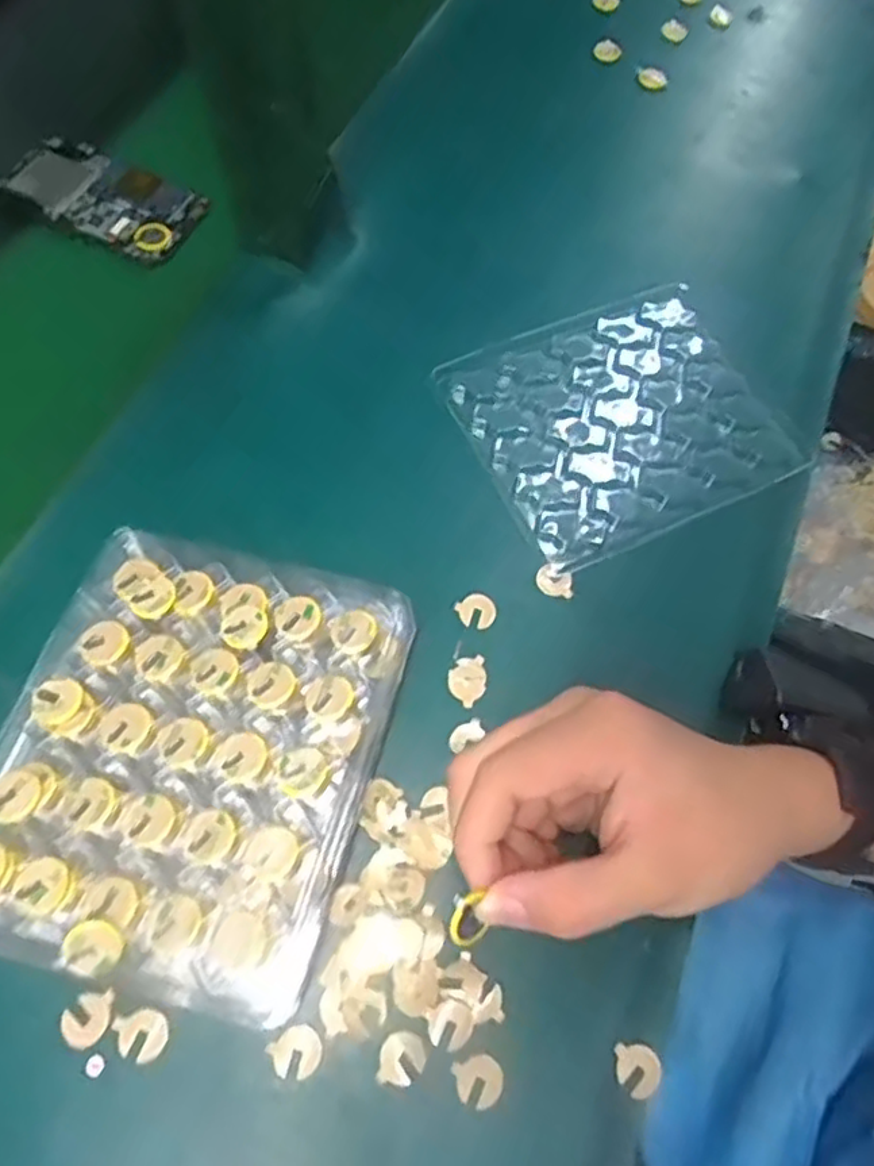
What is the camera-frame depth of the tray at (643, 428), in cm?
44.8
